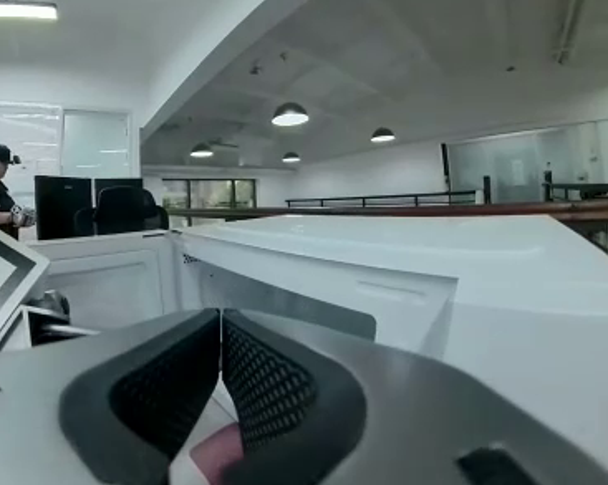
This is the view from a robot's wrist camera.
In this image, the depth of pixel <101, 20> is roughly 5 ft.
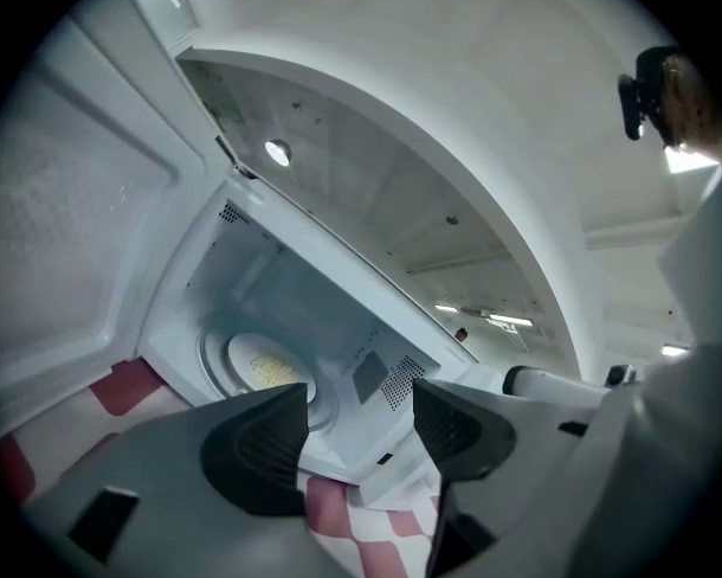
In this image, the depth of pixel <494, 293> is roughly 11 ft.
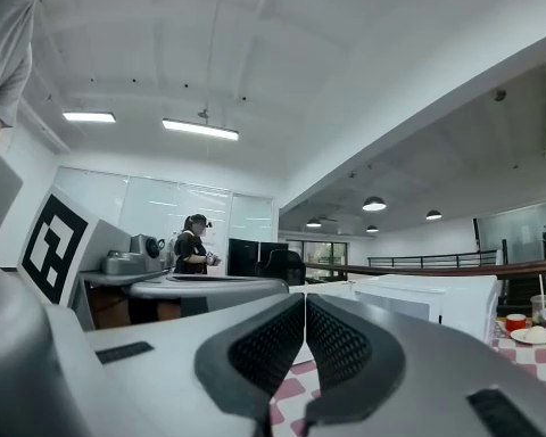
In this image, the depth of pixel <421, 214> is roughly 13 ft.
